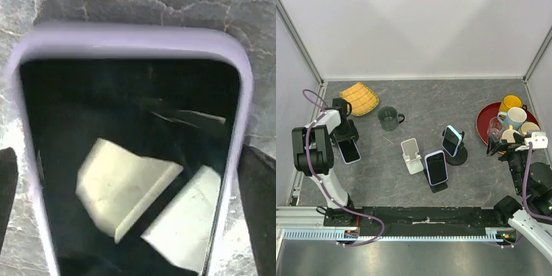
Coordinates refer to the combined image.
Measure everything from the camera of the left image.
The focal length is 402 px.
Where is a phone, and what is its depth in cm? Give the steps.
Location: (131, 185)
Edges: (36, 164), (234, 171)
Apparent size = √((234 - 36)² + (171 - 164)²) = 198 px
Physical size ≈ 6.9 cm
Depth = focal length · physical size / apparent size = 402 · 6.9 / 198 = 14.0 cm
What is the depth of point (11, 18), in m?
0.131
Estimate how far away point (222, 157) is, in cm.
13.3
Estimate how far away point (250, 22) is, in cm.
12.0
